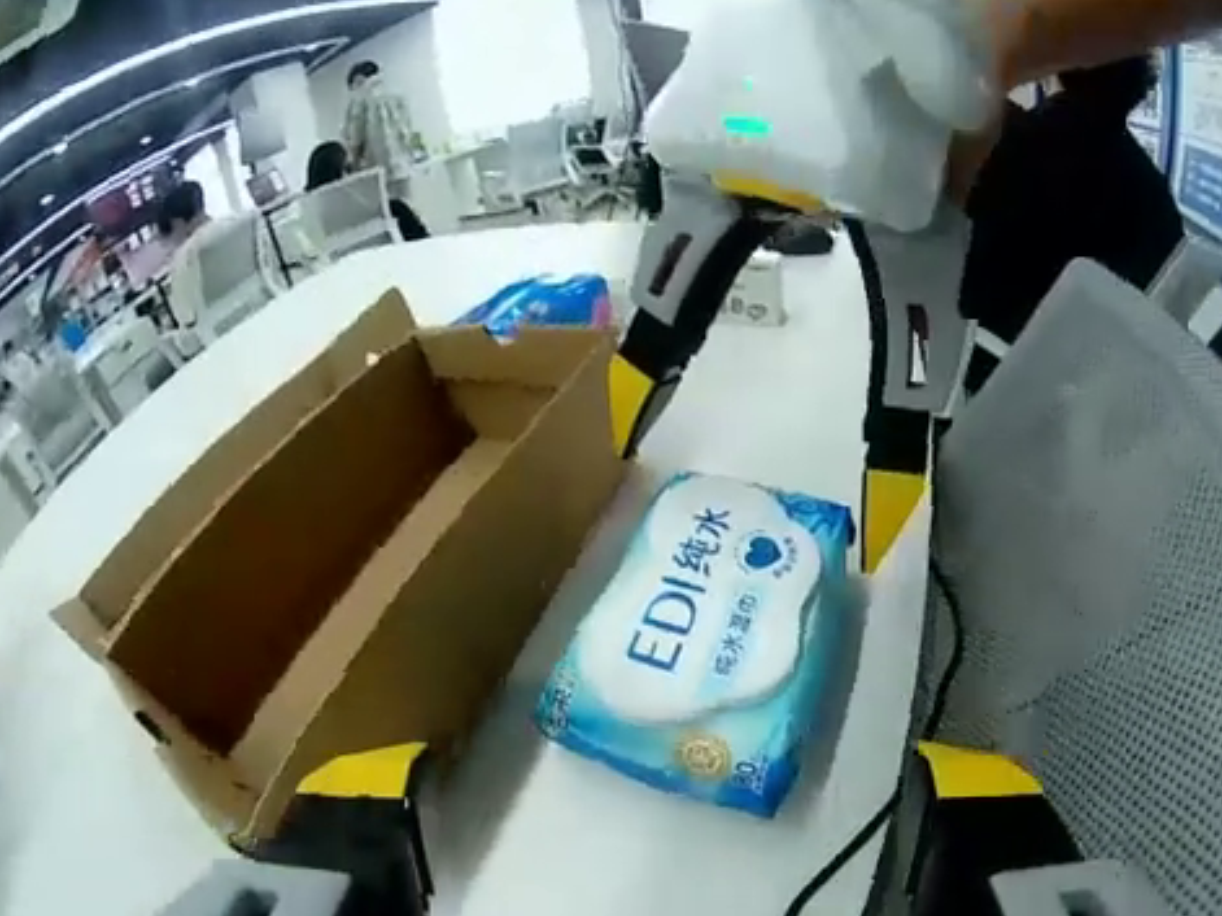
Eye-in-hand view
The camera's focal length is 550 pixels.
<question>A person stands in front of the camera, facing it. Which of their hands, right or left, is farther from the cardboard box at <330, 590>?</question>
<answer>left</answer>
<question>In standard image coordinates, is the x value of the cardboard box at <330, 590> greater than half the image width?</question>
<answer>no</answer>
